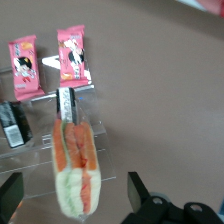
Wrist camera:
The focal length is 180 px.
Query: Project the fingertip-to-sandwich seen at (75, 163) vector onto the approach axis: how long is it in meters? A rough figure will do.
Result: About 0.03 m.
